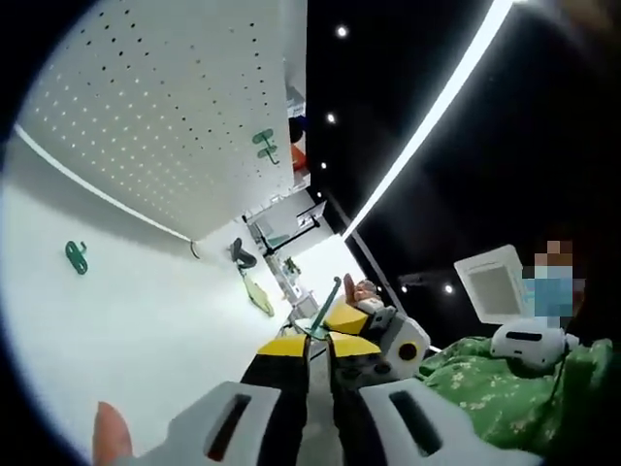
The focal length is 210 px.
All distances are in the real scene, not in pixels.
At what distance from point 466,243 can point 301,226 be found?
90.17 inches

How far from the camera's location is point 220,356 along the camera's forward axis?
1.179 ft

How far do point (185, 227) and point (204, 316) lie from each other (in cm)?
23.6

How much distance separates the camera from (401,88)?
180.6 cm

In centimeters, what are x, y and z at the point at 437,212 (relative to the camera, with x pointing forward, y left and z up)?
(252.5, -172.1, 36.6)

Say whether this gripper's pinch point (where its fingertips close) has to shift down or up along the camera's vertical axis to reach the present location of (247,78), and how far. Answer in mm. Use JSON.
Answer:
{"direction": "up", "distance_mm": 282}

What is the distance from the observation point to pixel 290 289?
11.743 ft

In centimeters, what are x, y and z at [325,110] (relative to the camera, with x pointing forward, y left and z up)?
(337.6, -19.3, 243.9)

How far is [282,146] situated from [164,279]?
14.92 inches

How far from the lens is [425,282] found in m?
3.69

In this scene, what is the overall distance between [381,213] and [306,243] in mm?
2753

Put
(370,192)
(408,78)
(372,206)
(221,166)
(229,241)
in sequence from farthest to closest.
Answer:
(370,192) > (372,206) > (408,78) > (229,241) > (221,166)

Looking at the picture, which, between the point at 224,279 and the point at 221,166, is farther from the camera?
the point at 224,279

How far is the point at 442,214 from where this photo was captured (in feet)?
8.01

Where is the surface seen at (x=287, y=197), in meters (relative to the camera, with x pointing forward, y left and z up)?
(5.582, 0.768, 1.120)

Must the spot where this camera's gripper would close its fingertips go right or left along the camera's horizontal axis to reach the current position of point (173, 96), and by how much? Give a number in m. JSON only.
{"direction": "left", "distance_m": 0.186}

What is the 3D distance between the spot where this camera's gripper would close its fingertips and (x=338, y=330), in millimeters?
43

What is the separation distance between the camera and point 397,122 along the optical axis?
7.351 feet

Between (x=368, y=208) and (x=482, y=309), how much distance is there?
252.6 centimetres

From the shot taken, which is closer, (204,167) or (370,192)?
(204,167)

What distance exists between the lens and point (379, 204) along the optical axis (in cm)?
375.2

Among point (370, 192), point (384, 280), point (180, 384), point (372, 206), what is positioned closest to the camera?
point (180, 384)

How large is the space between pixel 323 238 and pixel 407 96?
4.75 meters

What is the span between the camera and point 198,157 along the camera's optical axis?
0.31 meters

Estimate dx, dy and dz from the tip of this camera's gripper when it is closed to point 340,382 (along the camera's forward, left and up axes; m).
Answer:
(-0.060, -0.012, -0.005)

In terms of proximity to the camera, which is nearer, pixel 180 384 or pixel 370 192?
pixel 180 384

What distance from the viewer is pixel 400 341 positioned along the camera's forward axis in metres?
0.21
